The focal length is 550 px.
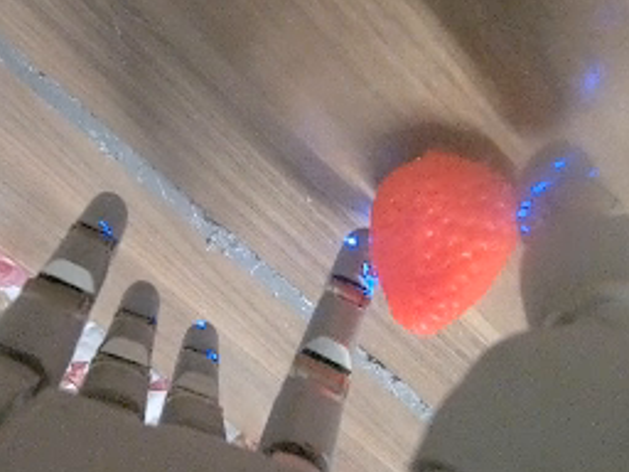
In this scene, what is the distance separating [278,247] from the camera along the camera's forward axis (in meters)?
0.240

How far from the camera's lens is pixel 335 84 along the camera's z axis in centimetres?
16.6

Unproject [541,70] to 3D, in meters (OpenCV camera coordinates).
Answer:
(0.052, -0.035, 0.139)

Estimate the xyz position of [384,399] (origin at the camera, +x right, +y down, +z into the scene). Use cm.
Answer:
(3.8, 8.6, 30.7)

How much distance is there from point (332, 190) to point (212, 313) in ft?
0.510

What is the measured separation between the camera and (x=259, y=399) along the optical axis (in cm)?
40.6

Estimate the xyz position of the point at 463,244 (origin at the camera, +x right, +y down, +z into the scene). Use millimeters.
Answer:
(35, 3, 138)

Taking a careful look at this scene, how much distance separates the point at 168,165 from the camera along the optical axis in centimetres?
23.2

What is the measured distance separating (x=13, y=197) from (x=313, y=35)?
25.6cm

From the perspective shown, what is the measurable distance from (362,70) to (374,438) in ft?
0.860

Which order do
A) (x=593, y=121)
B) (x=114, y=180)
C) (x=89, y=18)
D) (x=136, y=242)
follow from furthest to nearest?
1. (x=136, y=242)
2. (x=114, y=180)
3. (x=89, y=18)
4. (x=593, y=121)

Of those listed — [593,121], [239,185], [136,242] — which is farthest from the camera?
[136,242]

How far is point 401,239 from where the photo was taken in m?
0.142

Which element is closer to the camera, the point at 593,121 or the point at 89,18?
the point at 593,121

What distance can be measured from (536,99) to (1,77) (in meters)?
0.216

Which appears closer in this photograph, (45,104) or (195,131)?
(195,131)

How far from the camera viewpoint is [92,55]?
0.201m

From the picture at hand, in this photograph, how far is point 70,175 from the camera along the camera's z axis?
0.910 feet

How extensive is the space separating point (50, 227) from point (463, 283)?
0.941 ft

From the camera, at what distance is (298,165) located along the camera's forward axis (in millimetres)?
198

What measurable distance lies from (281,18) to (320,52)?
0.045ft

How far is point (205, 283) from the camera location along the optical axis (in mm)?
299

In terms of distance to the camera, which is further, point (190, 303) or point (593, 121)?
point (190, 303)
